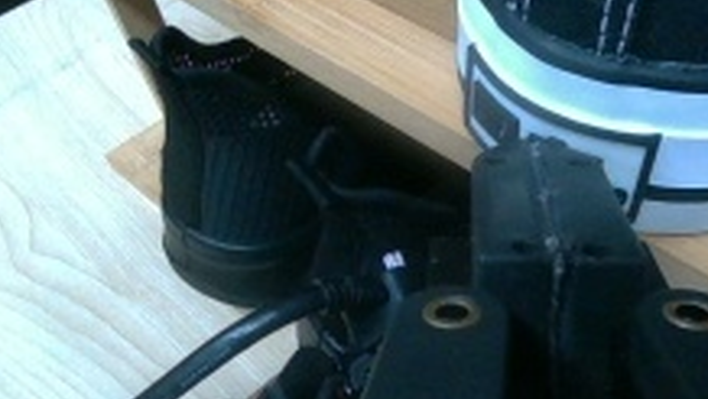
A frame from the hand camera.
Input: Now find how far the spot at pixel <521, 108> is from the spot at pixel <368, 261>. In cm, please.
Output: about 10.9 centimetres
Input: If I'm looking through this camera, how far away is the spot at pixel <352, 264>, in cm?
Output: about 19.4 centimetres
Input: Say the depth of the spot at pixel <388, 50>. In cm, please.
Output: about 14.5 centimetres
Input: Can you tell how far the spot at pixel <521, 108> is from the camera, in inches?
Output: about 3.5 inches
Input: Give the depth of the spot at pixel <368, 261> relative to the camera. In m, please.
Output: about 0.192 metres
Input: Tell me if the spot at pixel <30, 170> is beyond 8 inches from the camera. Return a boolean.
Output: true
